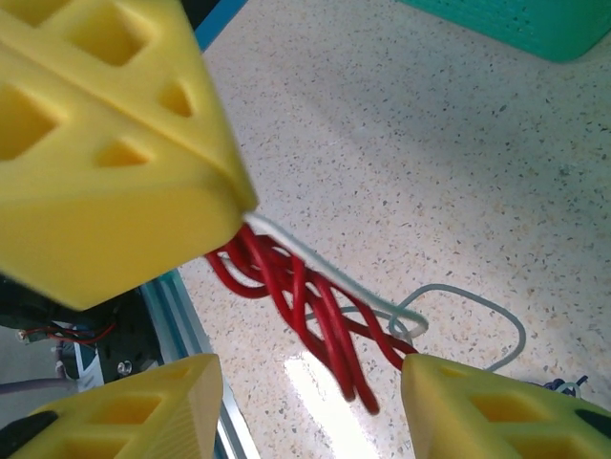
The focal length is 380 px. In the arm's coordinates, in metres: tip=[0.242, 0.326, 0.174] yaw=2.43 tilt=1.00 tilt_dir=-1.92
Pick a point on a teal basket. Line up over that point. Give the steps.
Teal basket: pixel (557, 31)
Going straight down, the gripper lands at: (446, 393)
Error right in the picture ~ 0.103 m
Error up in the picture ~ 0.188 m
Picture right, in the arm's axes = (cos(yaw), sin(yaw)) = (cos(2.43), sin(2.43)) = (-0.757, 0.653)
Picture up, in the arm's axes = (-sin(yaw), cos(yaw)) = (-0.653, -0.757)
Move = error right * picture right + error up * picture up = 0.103 * (-0.757, 0.653) + 0.188 * (-0.653, -0.757) = (-0.201, -0.075) m
New position = tip + move = (0.242, 0.326) + (-0.201, -0.075) = (0.041, 0.251) m
Distance to move = sqrt((-0.201)**2 + (-0.075)**2) = 0.215 m
Lined up before the move (within 0.02 m)? 0.215 >= 0.02, so no
